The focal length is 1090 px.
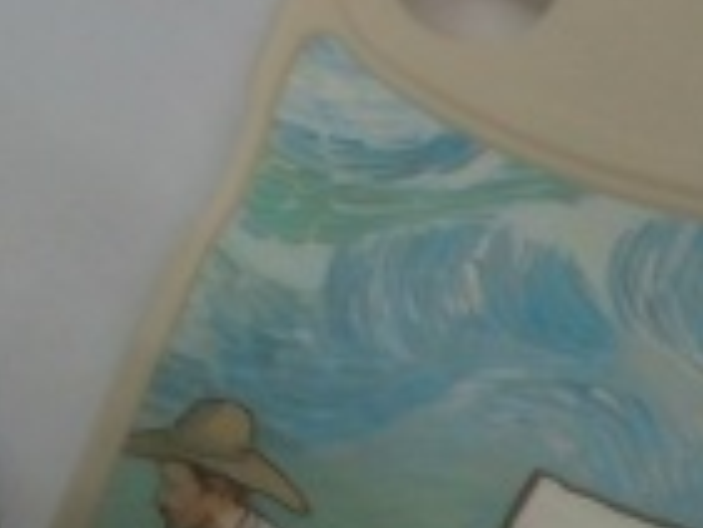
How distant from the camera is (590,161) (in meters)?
0.117

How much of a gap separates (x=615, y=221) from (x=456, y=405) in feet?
0.085

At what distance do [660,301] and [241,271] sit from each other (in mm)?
44

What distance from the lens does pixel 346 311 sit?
4.47 inches

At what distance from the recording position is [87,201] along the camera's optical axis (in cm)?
12.9

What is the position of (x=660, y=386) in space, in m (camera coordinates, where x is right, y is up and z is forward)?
(0.031, -0.012, 0.107)

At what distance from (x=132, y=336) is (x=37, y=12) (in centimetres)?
4.5

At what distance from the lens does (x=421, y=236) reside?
116mm

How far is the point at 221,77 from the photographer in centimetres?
13.3

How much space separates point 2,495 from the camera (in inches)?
4.68

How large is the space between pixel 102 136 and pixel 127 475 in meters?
0.043

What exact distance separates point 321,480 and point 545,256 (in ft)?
0.107

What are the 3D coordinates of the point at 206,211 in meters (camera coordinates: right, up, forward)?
(-0.016, 0.006, 0.124)

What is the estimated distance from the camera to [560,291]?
111 mm

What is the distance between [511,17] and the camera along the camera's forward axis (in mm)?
129

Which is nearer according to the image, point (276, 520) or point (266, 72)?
point (276, 520)

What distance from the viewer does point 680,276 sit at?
11.1 cm

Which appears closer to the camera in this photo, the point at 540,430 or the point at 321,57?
the point at 540,430

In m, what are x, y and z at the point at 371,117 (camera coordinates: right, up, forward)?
(0.002, 0.016, 0.122)

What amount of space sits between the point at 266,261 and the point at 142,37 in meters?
0.037
